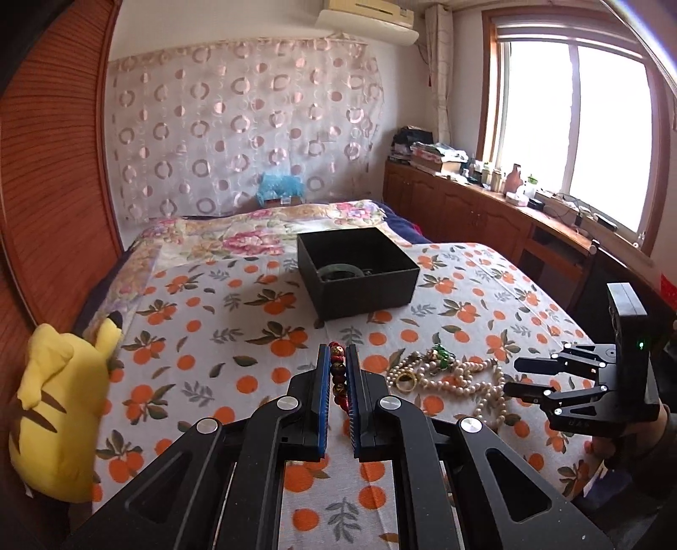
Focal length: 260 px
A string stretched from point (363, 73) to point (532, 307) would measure 2.26 metres.
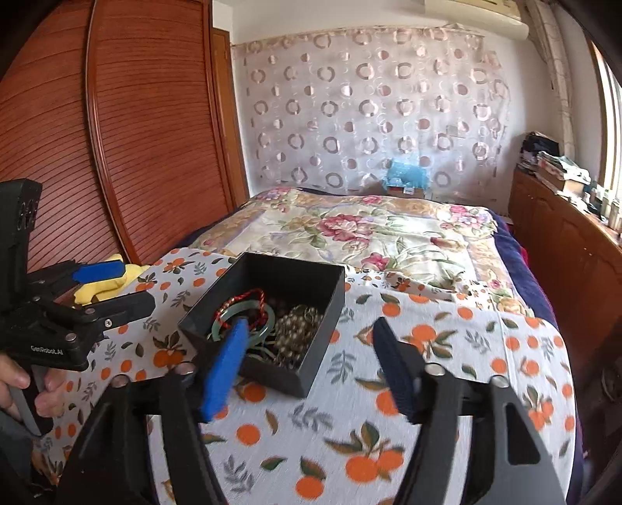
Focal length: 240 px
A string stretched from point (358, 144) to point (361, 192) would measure 0.43 metres.
